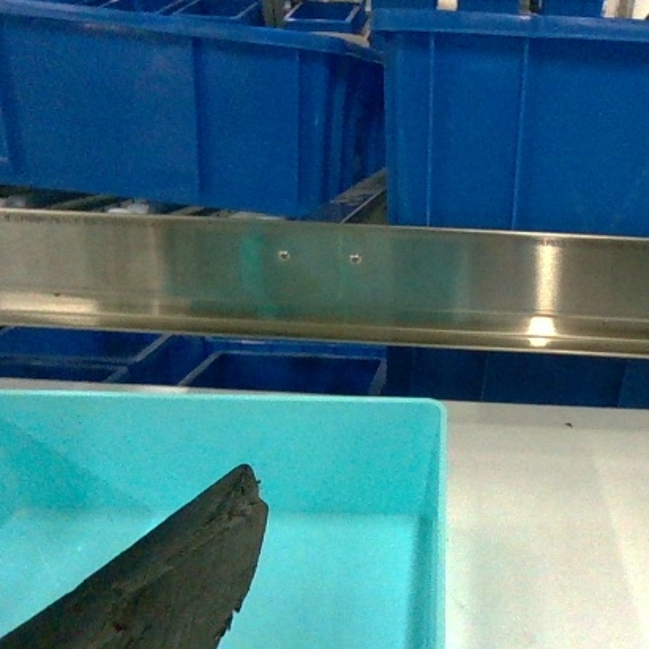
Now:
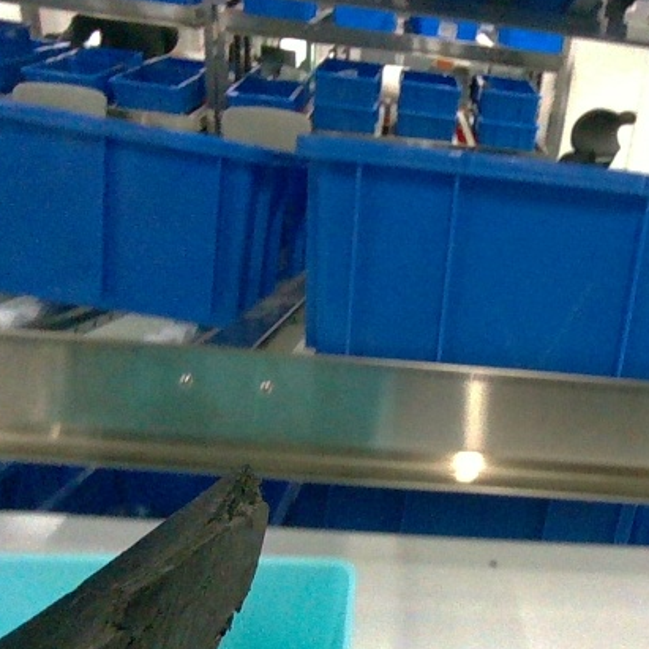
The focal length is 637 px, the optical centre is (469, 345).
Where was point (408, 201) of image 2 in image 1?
[480, 69]
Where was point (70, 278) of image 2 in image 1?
[169, 178]
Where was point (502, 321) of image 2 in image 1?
[574, 187]
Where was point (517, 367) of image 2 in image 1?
[588, 232]
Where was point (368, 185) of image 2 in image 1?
[441, 56]
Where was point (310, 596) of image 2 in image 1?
[406, 432]
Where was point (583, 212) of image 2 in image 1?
out of view
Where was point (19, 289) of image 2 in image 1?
[126, 191]
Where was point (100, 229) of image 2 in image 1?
[192, 129]
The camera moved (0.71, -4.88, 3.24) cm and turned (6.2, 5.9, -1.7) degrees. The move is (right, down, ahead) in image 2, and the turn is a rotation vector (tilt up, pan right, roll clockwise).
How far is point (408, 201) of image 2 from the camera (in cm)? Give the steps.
Match in image 1: (480, 69)
Lens distortion: small
Corrected for the turn = (480, 69) rotated by (-6.2, -5.9, 1.7) degrees = (422, 146)
Disparity in y = 146 − 201 = -55 px
Pixels from centre = 146 − 345 = -199 px
Depth = (focal length × move down − pixels from centre × move ahead) ÷ disparity = (637 × (-4.88) − (-199) × 3.24) ÷ (-55) = (-3108.56 − (-644.76)) ÷ (-55) = -2463.8 ÷ (-55) = 44.8 cm
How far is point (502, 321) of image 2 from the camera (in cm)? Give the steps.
Match in image 1: (574, 187)
Lens distortion: small
Corrected for the turn = (574, 187) rotated by (-6.2, -5.9, 1.7) degrees = (510, 262)
Disparity in y = 262 − 321 = -59 px
Pixels from centre = 262 − 345 = -83 px
Depth = (focal length × move down − pixels from centre × move ahead) ÷ disparity = (637 × (-4.88) − (-83) × 3.24) ÷ (-59) = (-3108.56 − (-268.92)) ÷ (-59) = -2839.64 ÷ (-59) = 48.1 cm
